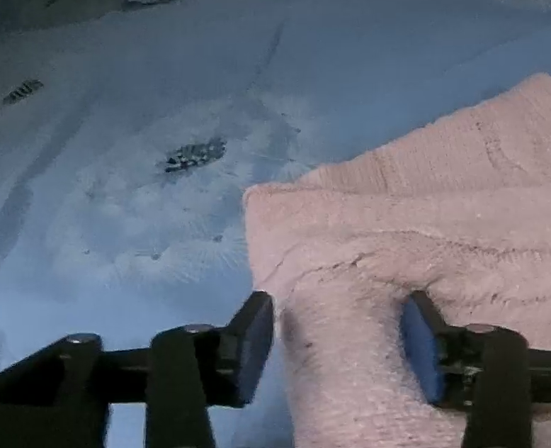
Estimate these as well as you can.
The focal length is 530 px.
Find which of the surface at <310, 339> and the surface at <484, 423> lies farther from the camera. Use a full sentence.
Between the surface at <310, 339> and the surface at <484, 423>, the more distant from the lens is the surface at <310, 339>.
Where in the image do you see the blue dandelion-print bedsheet, and how far from the camera (in centimetres)? Answer 'absent' if you can't see it.
<72, 176>, 35.7 centimetres
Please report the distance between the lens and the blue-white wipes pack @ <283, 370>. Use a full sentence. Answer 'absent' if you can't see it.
absent
